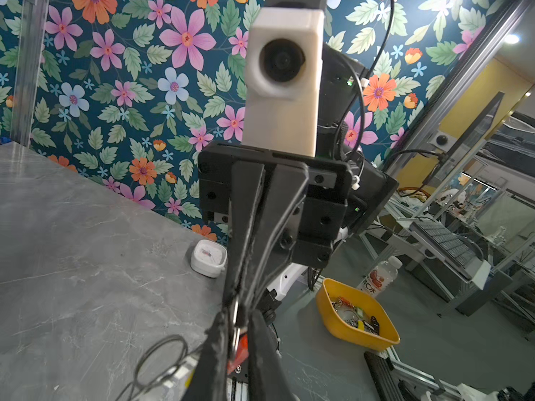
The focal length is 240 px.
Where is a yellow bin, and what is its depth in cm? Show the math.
Pixel: (352, 335)
Edges: (316, 301), (397, 332)
Span in pixels = √((397 - 316)² + (332 - 301)²) = 87 px
True span ≈ 26.1 cm
Distance = focal length · true span / span in pixels = 240 · 26.1 / 87 = 72.0 cm
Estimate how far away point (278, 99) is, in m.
0.14
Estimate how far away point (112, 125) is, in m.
0.73
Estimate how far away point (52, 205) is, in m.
0.59
